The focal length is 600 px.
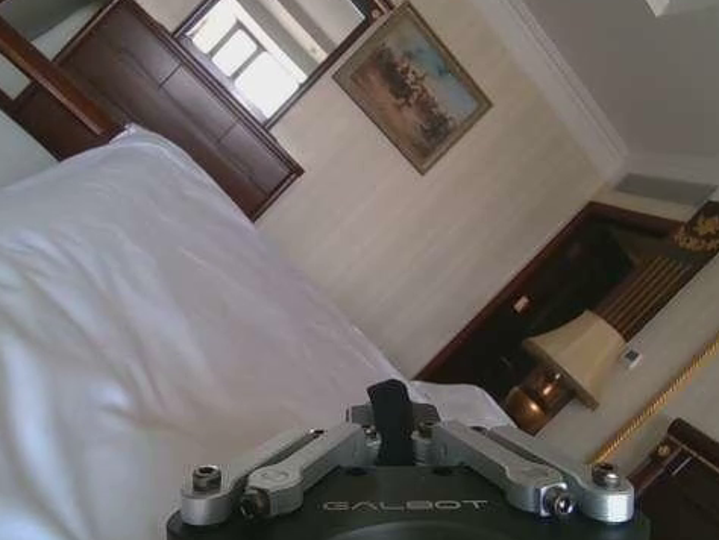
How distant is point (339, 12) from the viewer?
3.280 metres

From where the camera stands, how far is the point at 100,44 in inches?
104.71

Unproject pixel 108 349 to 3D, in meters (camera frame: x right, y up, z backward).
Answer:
(-0.148, -0.047, -0.351)

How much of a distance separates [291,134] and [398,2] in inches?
37.31

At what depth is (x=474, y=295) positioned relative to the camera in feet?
12.951

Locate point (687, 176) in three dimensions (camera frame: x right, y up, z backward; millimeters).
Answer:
(1870, 530, -3417)

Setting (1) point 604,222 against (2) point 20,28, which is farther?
(1) point 604,222

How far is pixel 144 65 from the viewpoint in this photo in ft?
8.944

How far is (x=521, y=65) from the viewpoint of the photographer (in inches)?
143.57

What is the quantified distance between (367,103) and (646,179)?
5.807 ft

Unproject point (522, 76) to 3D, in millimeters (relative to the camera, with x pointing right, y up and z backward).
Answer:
(993, 1176, -3666)

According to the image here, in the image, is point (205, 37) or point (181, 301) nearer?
point (181, 301)

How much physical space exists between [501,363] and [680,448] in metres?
1.696

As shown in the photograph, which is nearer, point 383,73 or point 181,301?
point 181,301

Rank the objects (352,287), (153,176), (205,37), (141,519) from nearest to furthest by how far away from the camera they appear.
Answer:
(141,519) → (153,176) → (205,37) → (352,287)

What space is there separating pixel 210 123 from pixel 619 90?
231.3 centimetres

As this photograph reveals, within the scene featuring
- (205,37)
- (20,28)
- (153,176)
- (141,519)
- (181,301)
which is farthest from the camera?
(205,37)

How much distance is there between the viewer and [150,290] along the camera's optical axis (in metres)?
0.475

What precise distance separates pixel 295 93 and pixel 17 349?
10.566ft

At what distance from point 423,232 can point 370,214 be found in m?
0.366

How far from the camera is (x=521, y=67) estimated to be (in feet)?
11.974

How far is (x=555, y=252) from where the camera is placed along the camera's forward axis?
3.867 metres

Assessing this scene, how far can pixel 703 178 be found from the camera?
10.880 ft
